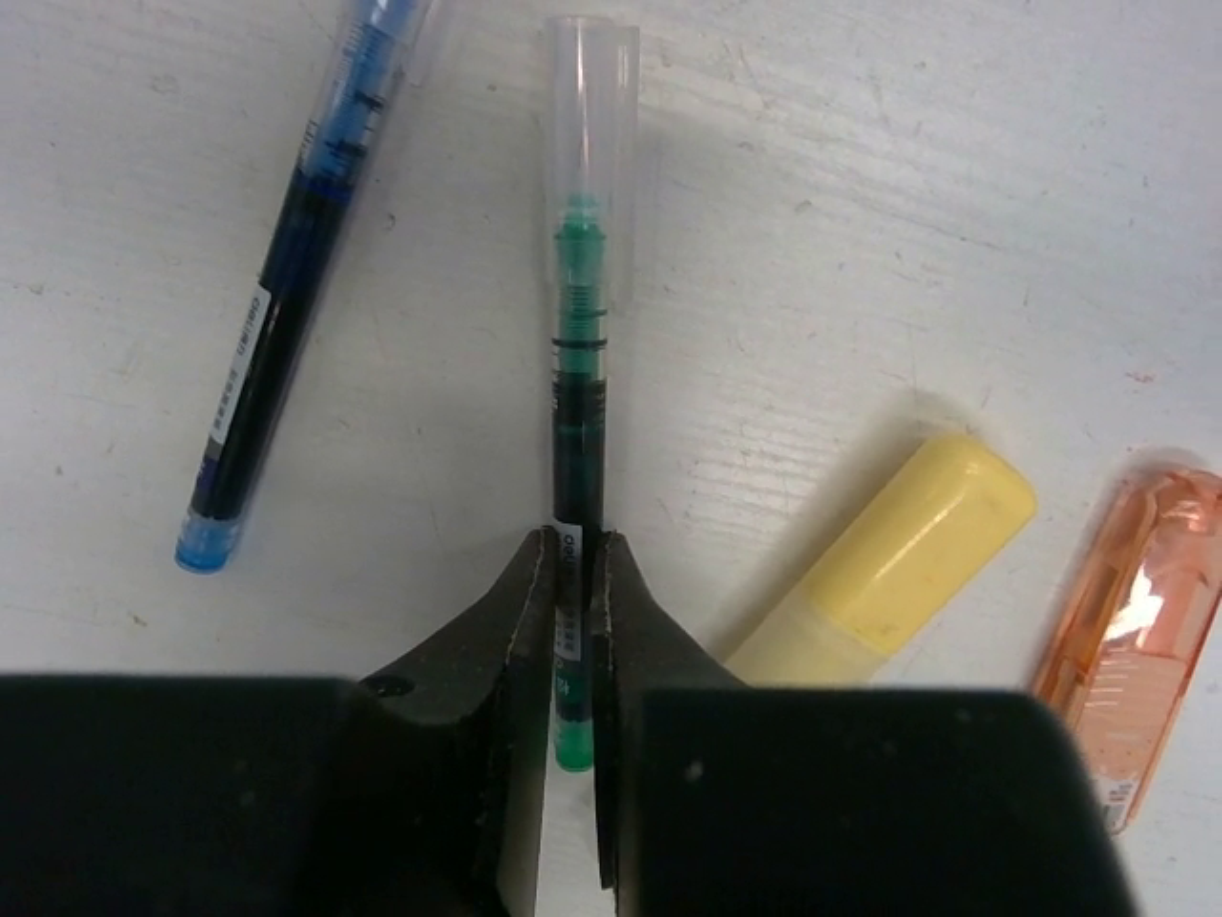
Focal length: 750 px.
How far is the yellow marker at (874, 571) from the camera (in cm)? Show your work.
Physical size ~ 2.4 cm
Edge pixels: (838, 535), (927, 624)
Size in pixels = sqrt((927 - 838)**2 + (624 - 535)**2) = 126 px
Distance = focal length * physical size / size in pixels = 750 * 2.4 / 126 = 14.3 cm
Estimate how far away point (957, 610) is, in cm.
15.8
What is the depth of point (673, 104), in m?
0.124
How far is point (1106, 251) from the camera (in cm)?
13.3
